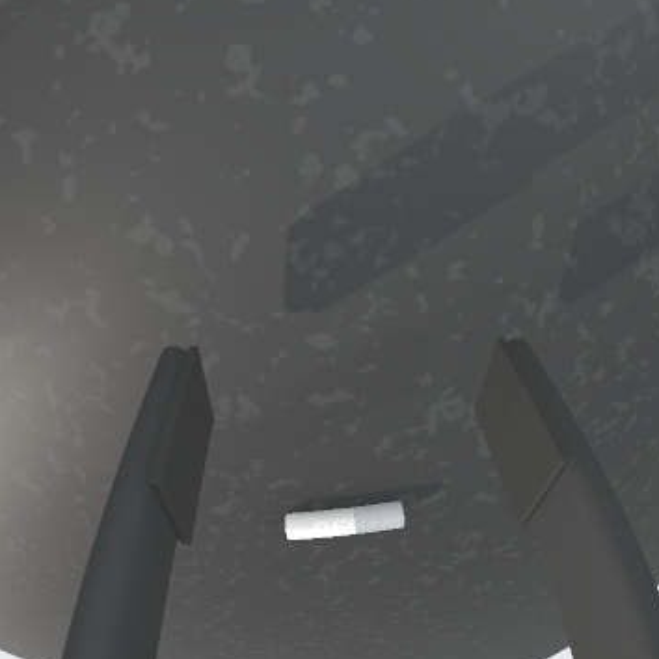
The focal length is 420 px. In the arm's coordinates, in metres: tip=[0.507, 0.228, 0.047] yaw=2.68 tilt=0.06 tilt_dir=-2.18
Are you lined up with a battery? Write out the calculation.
Battery: pixel (345, 522)
Going straight down, the gripper lands at: (342, 335)
Offset right in the image ≈ 0.004 m
Offset up in the image ≈ -0.076 m
Image right, in the arm's axes = (cos(yaw), sin(yaw)) = (cos(2.68), sin(2.68)) = (-0.895, 0.445)
Image up, in the arm's axes = (-sin(yaw), cos(yaw)) = (-0.445, -0.895)
Move = offset right × image right + offset up × image up = 0.004 × (-0.895, 0.445) + (-0.076) × (-0.445, -0.895) = (0.030, 0.070) m
New position = tip + move = (0.507, 0.228) + (0.030, 0.070) = (0.537, 0.298) m
Length of the move = √(0.030² + 0.070²) = 0.076 m
Lined up (within 0.02 m)? 0.076 ≥ 0.02, so no
